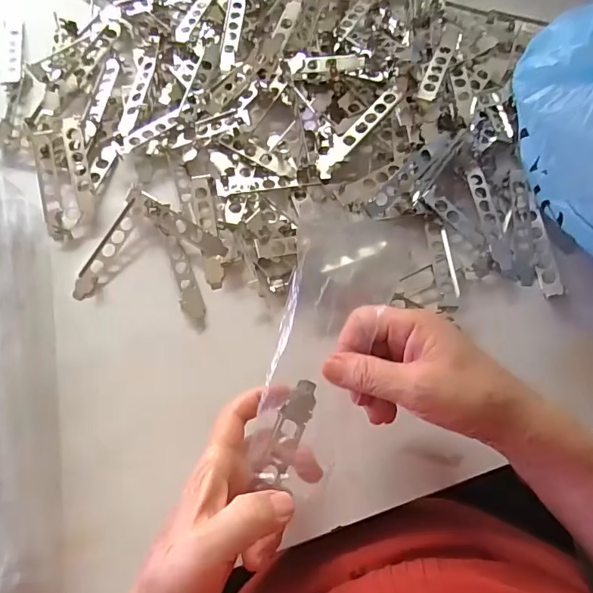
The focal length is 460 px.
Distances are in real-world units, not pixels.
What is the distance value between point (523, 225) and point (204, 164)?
0.33 metres

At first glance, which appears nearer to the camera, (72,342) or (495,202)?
(72,342)

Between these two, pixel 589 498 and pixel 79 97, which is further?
pixel 79 97

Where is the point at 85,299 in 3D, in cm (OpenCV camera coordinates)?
(-20.1, 0.3, 44.0)

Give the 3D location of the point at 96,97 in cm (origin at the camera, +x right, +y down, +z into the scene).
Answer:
(-22.1, -22.0, 51.2)

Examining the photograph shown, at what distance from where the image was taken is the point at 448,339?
299mm

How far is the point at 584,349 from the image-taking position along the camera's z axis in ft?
1.41

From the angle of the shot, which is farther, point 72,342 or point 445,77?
point 445,77

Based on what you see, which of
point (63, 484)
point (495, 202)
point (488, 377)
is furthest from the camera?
point (495, 202)

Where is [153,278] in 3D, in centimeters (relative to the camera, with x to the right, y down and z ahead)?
(-13.9, -1.7, 44.8)

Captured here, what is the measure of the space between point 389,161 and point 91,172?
1.012 feet

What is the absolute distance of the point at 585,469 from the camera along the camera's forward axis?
0.29 metres

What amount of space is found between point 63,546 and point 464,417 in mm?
323

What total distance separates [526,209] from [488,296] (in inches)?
4.00

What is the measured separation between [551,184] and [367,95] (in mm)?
230

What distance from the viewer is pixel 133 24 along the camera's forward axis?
54.4 cm

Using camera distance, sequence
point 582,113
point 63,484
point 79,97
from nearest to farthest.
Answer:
point 582,113 → point 63,484 → point 79,97

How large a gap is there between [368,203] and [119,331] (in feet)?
0.86

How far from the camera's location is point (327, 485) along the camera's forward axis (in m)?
0.38

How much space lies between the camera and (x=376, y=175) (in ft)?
1.50

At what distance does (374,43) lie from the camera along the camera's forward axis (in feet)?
1.68

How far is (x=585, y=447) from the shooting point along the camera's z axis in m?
0.29

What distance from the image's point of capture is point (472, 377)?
0.935 feet
